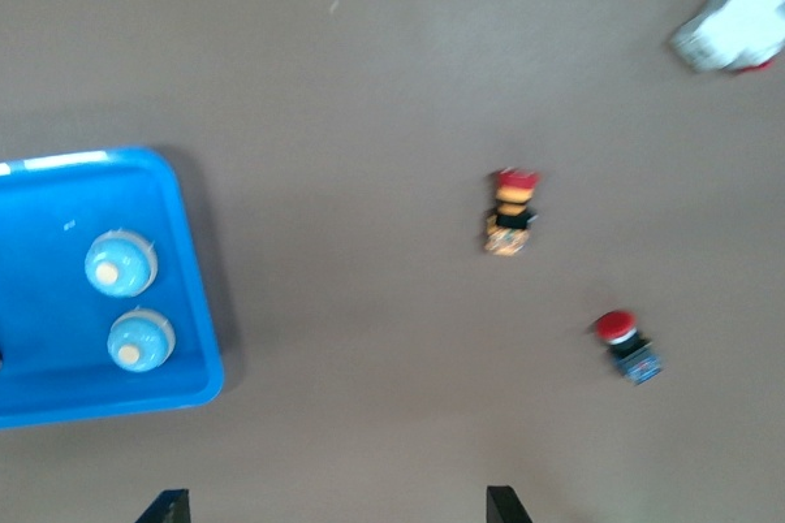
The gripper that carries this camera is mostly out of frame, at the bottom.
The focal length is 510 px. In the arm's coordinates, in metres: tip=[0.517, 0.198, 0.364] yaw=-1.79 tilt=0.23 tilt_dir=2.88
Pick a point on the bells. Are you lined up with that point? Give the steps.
Bells: pixel (121, 263)
Where the gripper would land: (360, 250)
Gap right in the picture ~ -0.221 m
Gap up in the picture ~ 0.001 m
Picture right, in the arm's axes = (cos(yaw), sin(yaw)) = (cos(-1.79), sin(-1.79)) = (-0.217, -0.976)
Picture up, in the arm's axes = (-sin(yaw), cos(yaw)) = (0.976, -0.217)
Move = gap right * picture right + gap up * picture up = -0.221 * (-0.217, -0.976) + 0.001 * (0.976, -0.217) = (0.049, 0.215) m
Goal = tip + move = (0.517, 0.198) + (0.049, 0.215) = (0.566, 0.413) m
Distance to move = sqrt(0.049**2 + 0.215**2) = 0.221 m
Lined up (within 0.02 m)? 0.221 >= 0.02, so no
